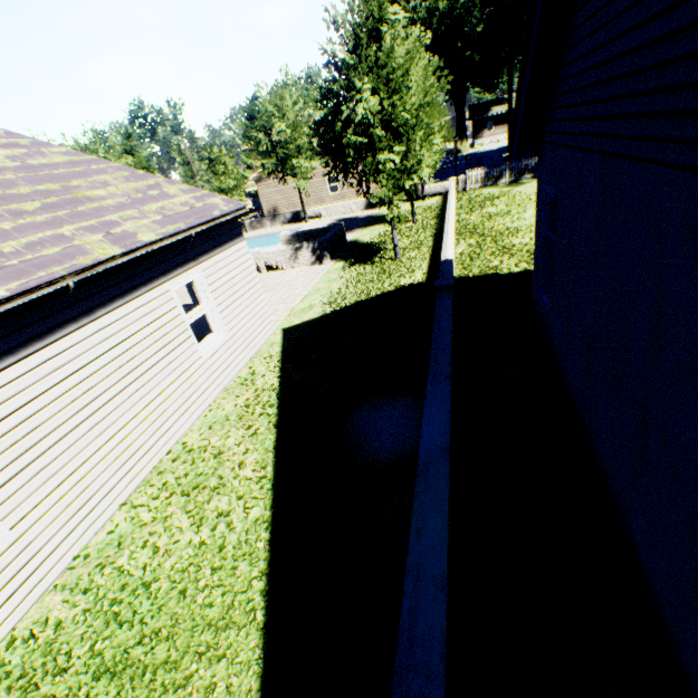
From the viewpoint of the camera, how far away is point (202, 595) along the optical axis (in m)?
4.16

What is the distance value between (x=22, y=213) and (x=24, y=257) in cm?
110

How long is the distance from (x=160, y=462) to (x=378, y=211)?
76.0ft

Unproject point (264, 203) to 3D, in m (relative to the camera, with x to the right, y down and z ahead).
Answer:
(-8.38, -14.31, 35.27)

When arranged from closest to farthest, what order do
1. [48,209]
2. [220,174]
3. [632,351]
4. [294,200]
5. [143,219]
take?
[632,351] < [48,209] < [143,219] < [220,174] < [294,200]

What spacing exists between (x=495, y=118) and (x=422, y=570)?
247ft

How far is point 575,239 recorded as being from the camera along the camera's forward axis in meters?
4.83

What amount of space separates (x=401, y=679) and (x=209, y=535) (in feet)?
10.6

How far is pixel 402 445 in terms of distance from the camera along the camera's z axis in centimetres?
554

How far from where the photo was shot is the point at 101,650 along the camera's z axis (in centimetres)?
381

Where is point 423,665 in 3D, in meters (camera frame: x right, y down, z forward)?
(0.53, 2.26, 2.54)

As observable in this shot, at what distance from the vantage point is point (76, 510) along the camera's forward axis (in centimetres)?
503

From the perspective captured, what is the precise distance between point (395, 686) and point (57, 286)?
579 cm

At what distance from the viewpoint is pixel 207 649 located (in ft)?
11.8

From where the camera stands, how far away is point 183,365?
23.2 feet

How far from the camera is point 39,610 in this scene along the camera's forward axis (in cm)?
443

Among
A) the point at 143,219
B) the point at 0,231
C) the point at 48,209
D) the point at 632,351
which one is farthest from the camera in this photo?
the point at 143,219

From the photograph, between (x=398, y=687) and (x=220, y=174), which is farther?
(x=220, y=174)

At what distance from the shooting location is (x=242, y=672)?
3432 millimetres

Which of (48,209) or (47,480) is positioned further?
(48,209)

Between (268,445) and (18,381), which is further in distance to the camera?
(268,445)

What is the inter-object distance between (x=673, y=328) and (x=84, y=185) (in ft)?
28.2

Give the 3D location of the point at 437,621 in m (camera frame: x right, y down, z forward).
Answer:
(0.69, 2.13, 2.79)
